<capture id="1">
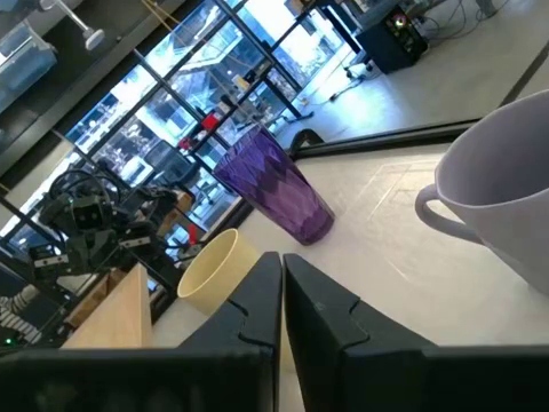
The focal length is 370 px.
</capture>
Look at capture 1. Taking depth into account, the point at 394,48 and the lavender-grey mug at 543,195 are 3.78 m apart.
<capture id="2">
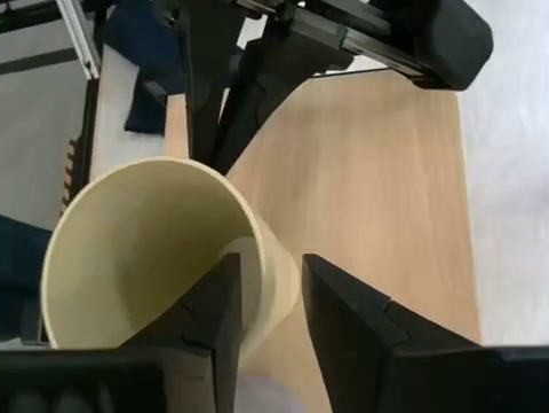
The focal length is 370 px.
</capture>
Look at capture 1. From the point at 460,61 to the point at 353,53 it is 1.56 m.
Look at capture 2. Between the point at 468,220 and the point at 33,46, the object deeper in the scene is the point at 33,46.
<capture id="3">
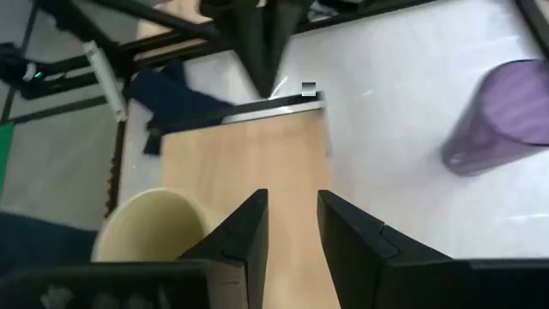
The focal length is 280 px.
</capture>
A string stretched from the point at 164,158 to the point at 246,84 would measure 0.26 m.
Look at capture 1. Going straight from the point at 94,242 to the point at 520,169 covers 0.54 m.
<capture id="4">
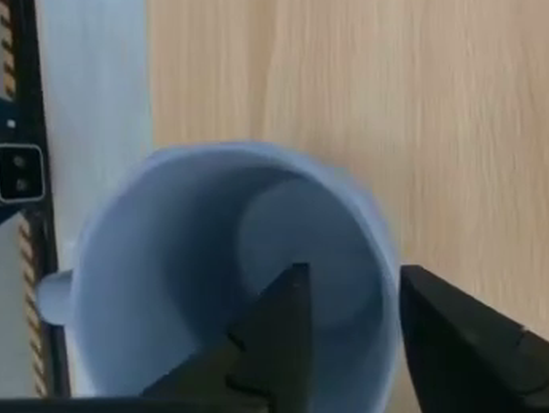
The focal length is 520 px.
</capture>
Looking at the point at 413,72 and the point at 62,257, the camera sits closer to the point at 413,72.
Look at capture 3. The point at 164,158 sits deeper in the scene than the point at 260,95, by 0.16 m.
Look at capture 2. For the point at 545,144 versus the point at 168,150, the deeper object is the point at 545,144.
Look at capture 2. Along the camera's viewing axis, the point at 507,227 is 0.35 m out.
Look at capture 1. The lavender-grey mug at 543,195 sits 0.17 m from the camera.
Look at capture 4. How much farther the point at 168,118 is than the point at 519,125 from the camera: 0.04 m.
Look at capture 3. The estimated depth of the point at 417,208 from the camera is 0.40 m.
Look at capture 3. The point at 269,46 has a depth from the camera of 0.17 m.
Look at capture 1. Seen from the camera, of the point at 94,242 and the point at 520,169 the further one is the point at 94,242.
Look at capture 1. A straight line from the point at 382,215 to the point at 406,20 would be 3.64 m long.
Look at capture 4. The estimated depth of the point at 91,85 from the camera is 0.42 m.
